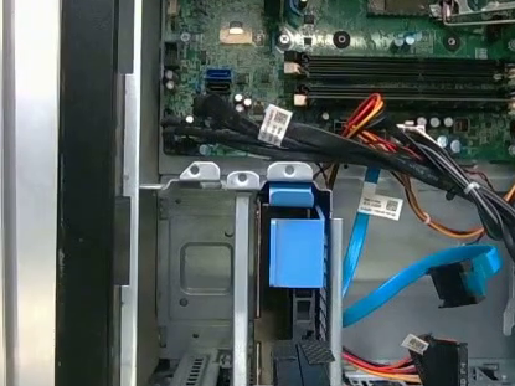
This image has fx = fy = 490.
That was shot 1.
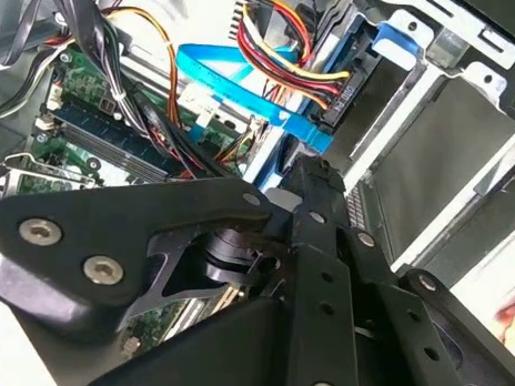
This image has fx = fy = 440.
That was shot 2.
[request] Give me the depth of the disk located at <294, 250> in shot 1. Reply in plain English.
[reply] Roughly 7.4 in.
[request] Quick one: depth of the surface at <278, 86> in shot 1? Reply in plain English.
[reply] Roughly 12.8 in from the viewpoint.
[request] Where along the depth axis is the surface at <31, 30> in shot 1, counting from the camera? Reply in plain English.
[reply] About 13.6 in.
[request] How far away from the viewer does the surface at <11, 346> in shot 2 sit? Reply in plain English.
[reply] About 2.7 in.
